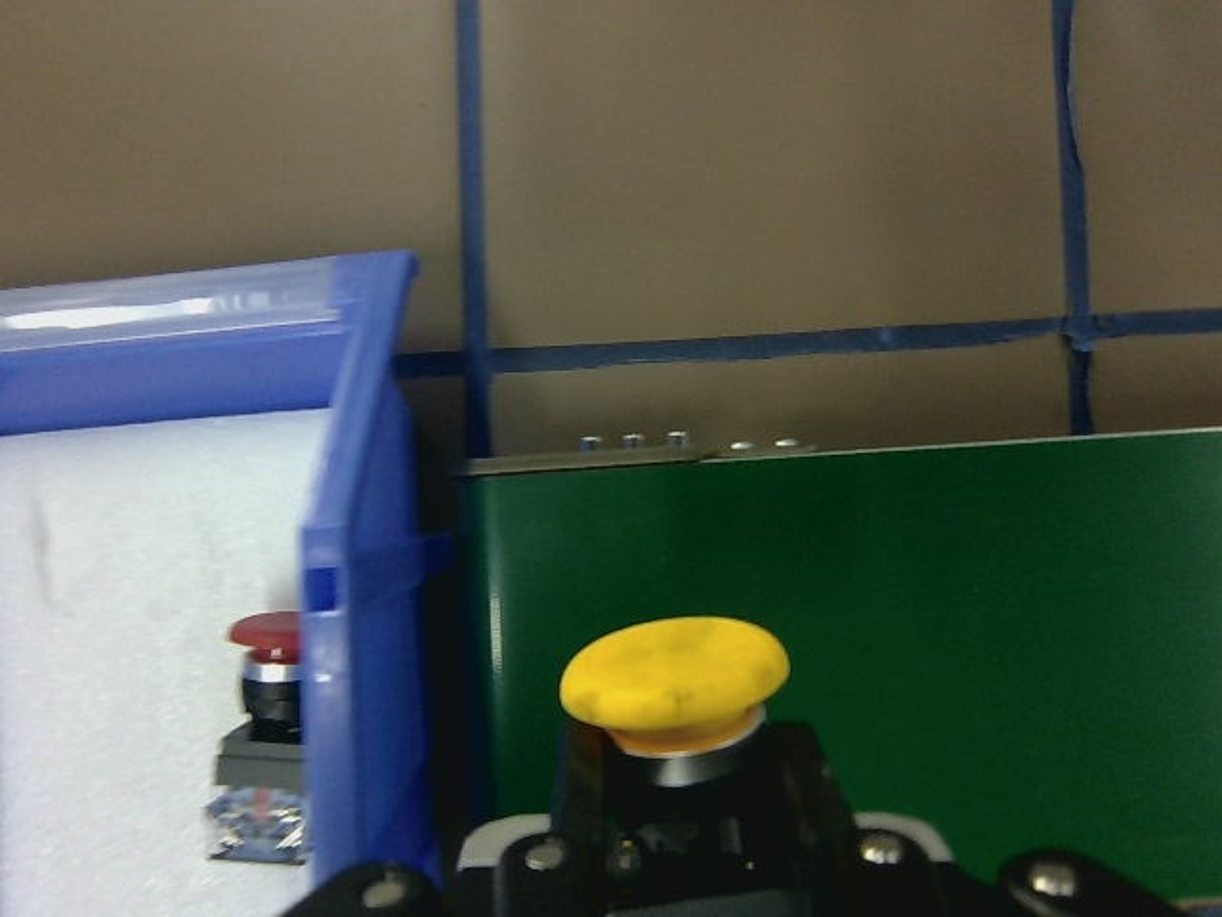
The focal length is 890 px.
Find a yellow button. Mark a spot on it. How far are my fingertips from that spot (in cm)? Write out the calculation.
Where the fingertips would meet: at (684, 780), depth ~ 16.0 cm
Yellow button: at (673, 677), depth ~ 14.7 cm
Forward = object depth - fingertip depth = 14.7 - 16.0 = -1.3 cm
Right of the fingertips ~ -0.3 cm
Down from the fingertips ~ -2.2 cm
Straight-line distance = sqrt(forward**2 + right**2 + down**2) = sqrt((-1.3)**2 + (-0.3)**2 + (-2.2)**2) = 2.6 cm
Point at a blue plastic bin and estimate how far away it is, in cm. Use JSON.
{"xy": [291, 335], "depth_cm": 29.5}
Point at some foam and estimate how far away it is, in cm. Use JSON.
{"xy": [149, 533], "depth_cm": 33.2}
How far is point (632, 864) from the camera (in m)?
0.14
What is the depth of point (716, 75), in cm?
36.9
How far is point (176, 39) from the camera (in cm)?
37.0
